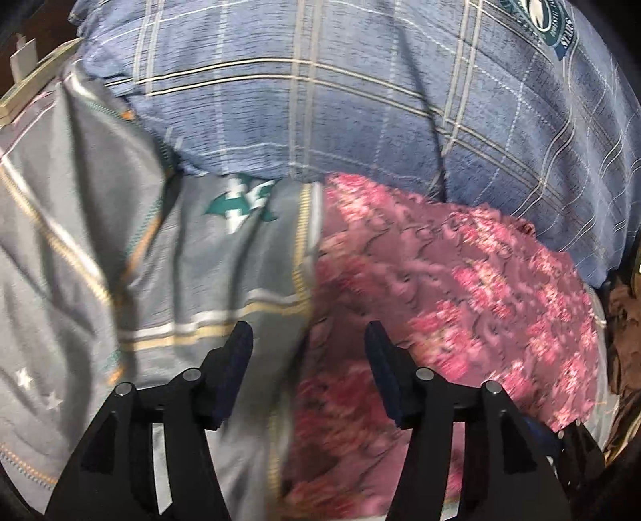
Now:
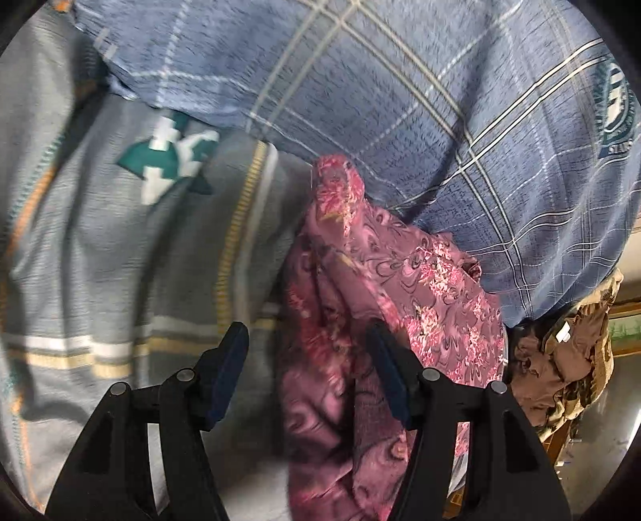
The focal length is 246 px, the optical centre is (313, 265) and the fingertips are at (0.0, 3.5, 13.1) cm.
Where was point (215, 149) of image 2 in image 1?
[273, 189]
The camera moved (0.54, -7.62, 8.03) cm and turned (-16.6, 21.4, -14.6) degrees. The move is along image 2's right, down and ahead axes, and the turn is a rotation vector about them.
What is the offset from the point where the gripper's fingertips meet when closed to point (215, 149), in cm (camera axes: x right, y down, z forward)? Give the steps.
Same point in image 1: (273, 189)
Lens distortion: too large to triangulate
Depth by eye ≈ 16.2 cm
Right of the camera ≈ -7.5 cm
Down from the camera ≈ -8.9 cm
From the fingertips = (right, down, depth) − fingertips = (-7.5, -8.9, 16.2) − (0.0, 3.5, 13.1) = (-7.5, -12.4, 3.1) cm
Between the fingers? no
